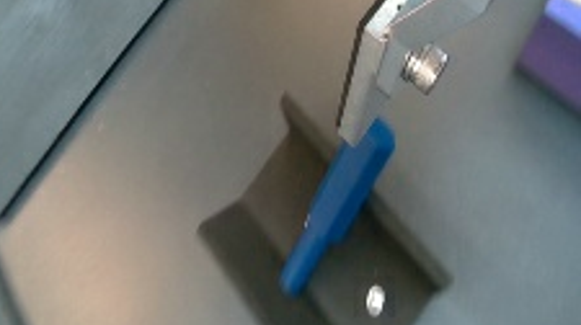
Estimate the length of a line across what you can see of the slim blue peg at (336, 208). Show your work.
True span: about 2.2 cm
Endpoints: (316, 197), (354, 218)
Span in pixels = sqrt((354 - 316)^2 + (218 - 197)^2) = 43 px
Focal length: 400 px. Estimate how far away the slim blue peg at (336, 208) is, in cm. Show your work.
Depth = focal length * true span / span in pixels = 400 * 2.2 / 43 = 20.5 cm
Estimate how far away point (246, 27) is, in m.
0.330
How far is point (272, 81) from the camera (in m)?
0.312
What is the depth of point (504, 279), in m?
0.237
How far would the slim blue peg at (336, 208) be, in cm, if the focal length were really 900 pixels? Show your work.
Depth = focal length * true span / span in pixels = 900 * 2.2 / 43 = 46.0 cm
